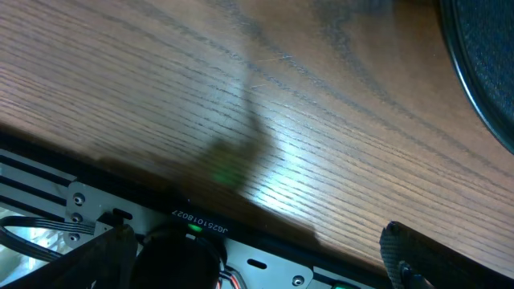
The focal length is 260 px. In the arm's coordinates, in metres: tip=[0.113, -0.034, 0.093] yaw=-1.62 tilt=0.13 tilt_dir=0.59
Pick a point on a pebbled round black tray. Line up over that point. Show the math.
Pebbled round black tray: at (477, 20)
Going straight down, the gripper lands at: (269, 140)
Gap right in the picture ~ 0.121 m
Gap up in the picture ~ 0.082 m
Picture right, in the arm's axes = (cos(yaw), sin(yaw)) = (cos(-1.62), sin(-1.62)) = (-0.049, -0.999)
Picture up, in the arm's axes = (-sin(yaw), cos(yaw)) = (0.999, -0.049)
Move = gap right * picture right + gap up * picture up = 0.121 * (-0.049, -0.999) + 0.082 * (0.999, -0.049) = (0.076, -0.125) m
Goal = tip + move = (0.113, -0.034) + (0.076, -0.125) = (0.189, -0.159) m
Distance to move = sqrt(0.076**2 + (-0.125)**2) = 0.146 m
Lined up already (within 0.02 m)? 0.146 >= 0.02, so no
